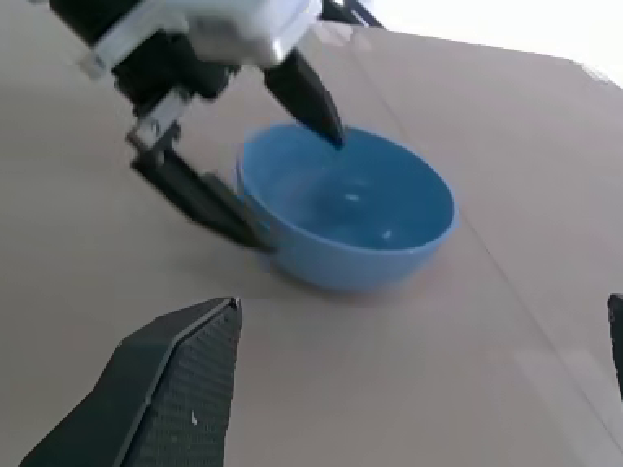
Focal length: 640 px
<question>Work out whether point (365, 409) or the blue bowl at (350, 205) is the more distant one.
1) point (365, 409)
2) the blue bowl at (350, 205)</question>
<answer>2</answer>
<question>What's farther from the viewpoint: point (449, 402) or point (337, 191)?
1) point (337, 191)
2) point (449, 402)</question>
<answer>1</answer>
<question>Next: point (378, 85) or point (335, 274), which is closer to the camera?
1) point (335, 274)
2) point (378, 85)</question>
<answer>1</answer>
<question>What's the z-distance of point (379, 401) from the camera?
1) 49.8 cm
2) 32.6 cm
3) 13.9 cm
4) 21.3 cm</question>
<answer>2</answer>
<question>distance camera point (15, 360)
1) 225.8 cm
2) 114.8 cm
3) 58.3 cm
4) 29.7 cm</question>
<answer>4</answer>
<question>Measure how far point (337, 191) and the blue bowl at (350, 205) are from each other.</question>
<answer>1.3 cm.</answer>
